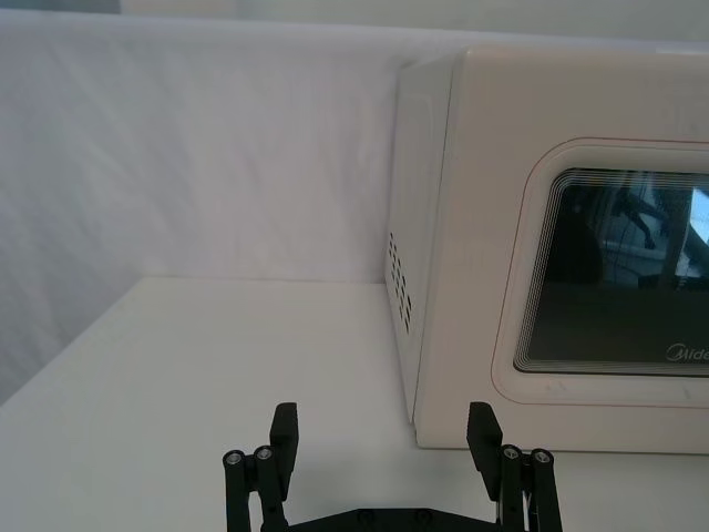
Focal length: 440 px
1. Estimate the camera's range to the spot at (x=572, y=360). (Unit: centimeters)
Around 26.7 centimeters.
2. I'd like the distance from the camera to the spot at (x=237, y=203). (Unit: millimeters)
Around 519 millimeters.
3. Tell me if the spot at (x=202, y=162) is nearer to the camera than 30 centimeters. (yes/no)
No.
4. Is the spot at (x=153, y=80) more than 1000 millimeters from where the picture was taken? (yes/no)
No.
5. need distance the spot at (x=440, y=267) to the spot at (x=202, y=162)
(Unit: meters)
Around 0.363 meters.
